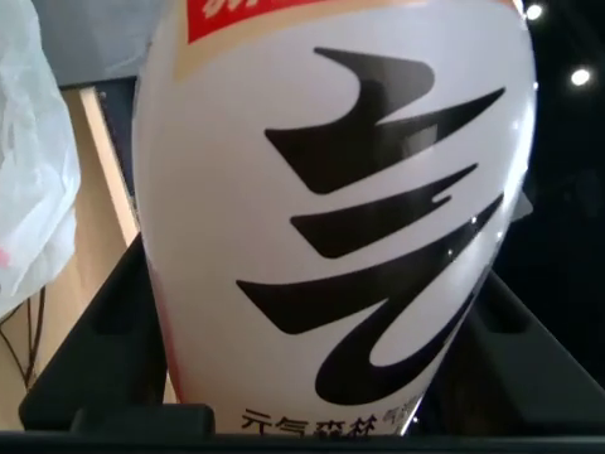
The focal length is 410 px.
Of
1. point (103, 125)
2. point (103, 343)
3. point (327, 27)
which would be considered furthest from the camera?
point (103, 125)

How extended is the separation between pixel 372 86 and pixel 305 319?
1.45 inches

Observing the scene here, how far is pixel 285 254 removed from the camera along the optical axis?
2.44 inches

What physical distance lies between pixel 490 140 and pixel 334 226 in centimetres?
2.7

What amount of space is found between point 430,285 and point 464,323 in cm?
2.3

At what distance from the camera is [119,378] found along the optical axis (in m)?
0.068

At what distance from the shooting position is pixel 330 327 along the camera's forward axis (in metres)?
0.069

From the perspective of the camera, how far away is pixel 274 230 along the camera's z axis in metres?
0.061

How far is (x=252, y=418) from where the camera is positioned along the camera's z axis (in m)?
0.079

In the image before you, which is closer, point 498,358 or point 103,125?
point 498,358

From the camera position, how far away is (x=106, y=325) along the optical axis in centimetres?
7.9

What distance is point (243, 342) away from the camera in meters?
0.070

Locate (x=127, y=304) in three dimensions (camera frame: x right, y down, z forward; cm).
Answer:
(-3.7, 1.7, 8.4)

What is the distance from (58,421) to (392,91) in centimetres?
6.9

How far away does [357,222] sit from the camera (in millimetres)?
62

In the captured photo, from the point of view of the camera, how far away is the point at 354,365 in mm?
73

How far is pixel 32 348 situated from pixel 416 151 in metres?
0.572

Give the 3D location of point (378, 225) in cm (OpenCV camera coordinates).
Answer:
(1.1, 0.0, 6.2)

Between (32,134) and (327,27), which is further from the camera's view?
(32,134)

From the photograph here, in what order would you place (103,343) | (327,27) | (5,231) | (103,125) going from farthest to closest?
(103,125) > (5,231) > (103,343) > (327,27)

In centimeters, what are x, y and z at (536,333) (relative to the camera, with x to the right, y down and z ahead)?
(4.5, 2.1, 8.3)

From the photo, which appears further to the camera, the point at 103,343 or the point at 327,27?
the point at 103,343

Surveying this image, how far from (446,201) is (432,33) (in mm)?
24
